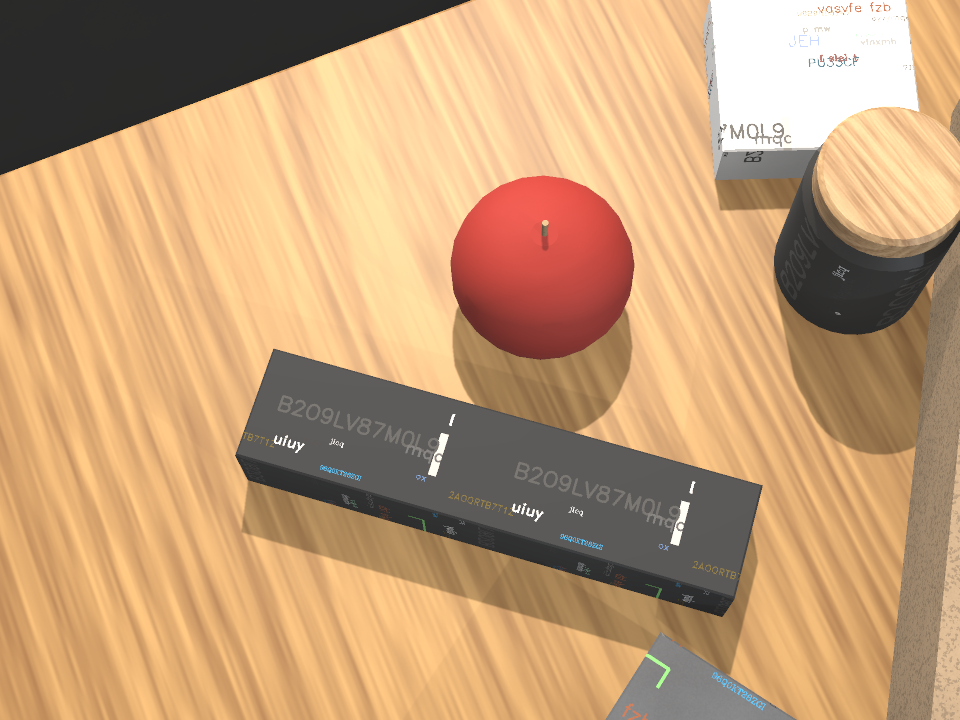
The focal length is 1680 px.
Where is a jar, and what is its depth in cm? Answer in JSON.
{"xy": [870, 220], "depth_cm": 62.3}
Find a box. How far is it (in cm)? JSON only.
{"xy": [799, 77], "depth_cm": 71.8}
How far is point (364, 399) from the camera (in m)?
0.662
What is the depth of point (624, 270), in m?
0.665
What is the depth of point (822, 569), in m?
0.676
